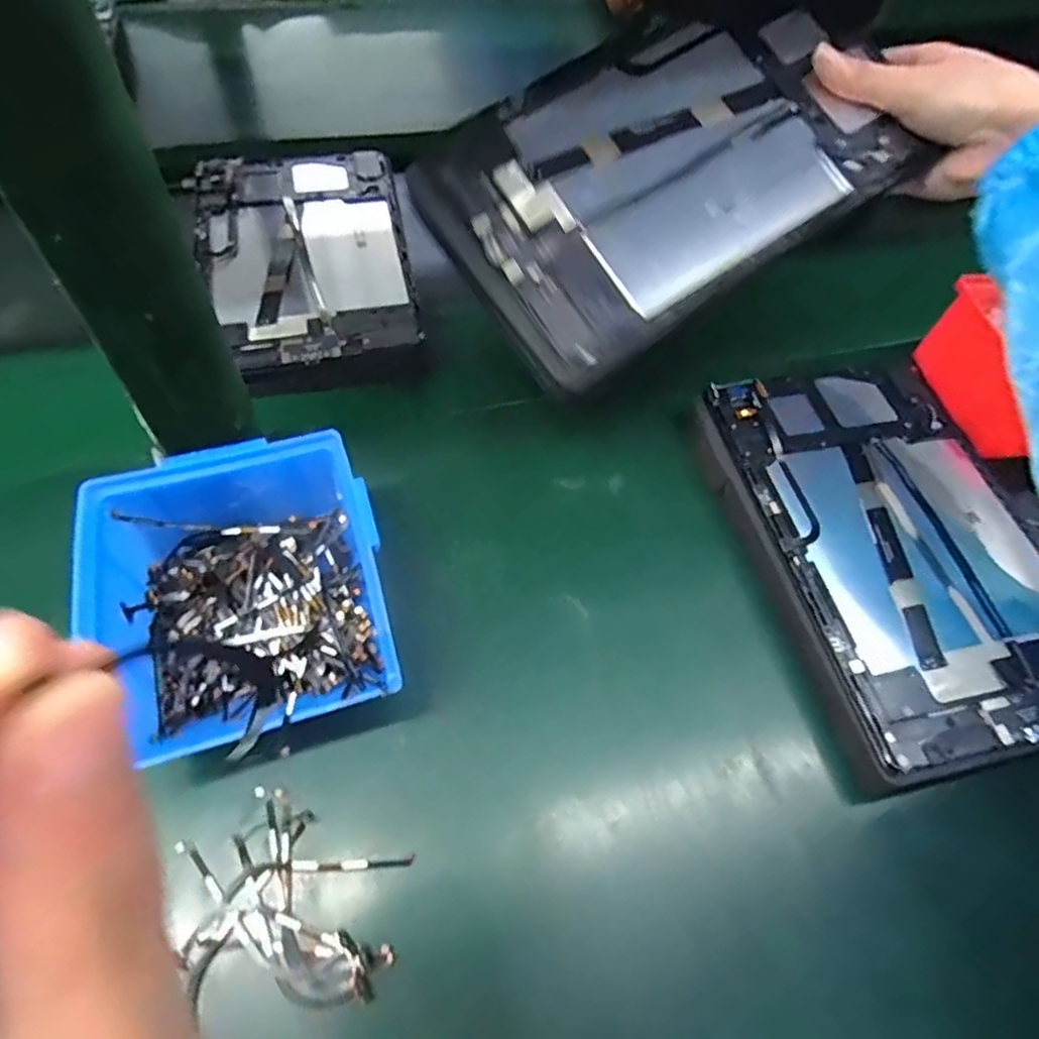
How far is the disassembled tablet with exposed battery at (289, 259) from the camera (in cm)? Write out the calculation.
Edge pixels: (279, 158), (324, 389)
True size ≈ 17.4 cm
Size in pixels = √((324 - 279)² + (389 - 158)²) = 235 px
Focal length ≈ 650 px
Distance = focal length · true size / size in pixels = 650 · 17.4 / 235 = 48.1 cm
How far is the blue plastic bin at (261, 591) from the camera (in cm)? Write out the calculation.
Edge pixels: (72, 634), (378, 569)
True size ≈ 15.1 cm
Size in pixels = √((378 - 72)² + (634 - 569)²) = 313 px
Distance = focal length · true size / size in pixels = 650 · 15.1 / 313 = 31.4 cm
